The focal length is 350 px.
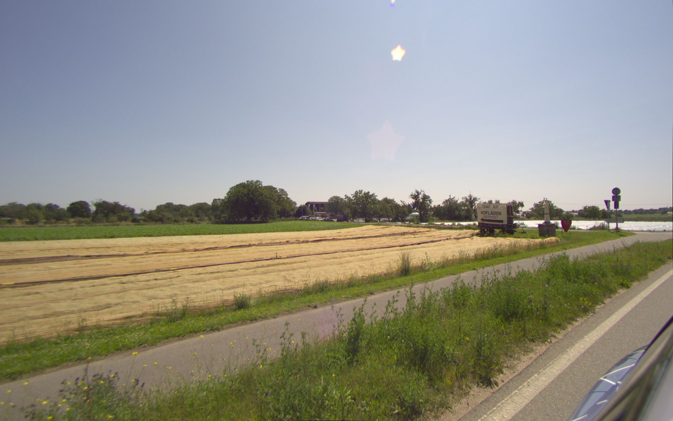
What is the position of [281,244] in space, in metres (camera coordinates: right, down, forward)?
(-4.59, 3.33, 31.85)

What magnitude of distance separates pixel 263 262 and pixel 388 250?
8.83 metres

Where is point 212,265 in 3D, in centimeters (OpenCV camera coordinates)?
(-596, 283, 1730)

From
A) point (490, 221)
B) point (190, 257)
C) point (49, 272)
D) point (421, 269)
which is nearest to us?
point (421, 269)

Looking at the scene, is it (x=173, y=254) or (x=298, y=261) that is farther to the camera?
(x=173, y=254)

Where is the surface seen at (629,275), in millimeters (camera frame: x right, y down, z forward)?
(6467, 1441, 7565)

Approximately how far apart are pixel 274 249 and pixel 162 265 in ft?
29.3

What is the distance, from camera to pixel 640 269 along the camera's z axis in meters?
8.17

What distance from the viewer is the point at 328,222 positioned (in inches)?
3091

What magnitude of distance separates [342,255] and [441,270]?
29.9 feet

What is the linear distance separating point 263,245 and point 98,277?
16.7 meters

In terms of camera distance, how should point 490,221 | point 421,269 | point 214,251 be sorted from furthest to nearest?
point 490,221 > point 214,251 > point 421,269

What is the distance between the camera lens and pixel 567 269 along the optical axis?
737cm

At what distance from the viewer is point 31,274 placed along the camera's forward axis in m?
15.4

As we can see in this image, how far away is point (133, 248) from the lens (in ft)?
96.4

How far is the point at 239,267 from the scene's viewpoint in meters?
16.3

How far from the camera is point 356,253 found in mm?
21255

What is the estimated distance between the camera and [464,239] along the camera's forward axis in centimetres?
3022

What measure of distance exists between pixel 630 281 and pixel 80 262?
77.9 feet

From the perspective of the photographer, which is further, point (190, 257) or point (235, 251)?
point (235, 251)

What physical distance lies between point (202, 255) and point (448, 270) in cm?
1573

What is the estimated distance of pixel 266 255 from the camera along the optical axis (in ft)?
68.0

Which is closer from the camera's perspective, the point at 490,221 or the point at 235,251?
the point at 235,251
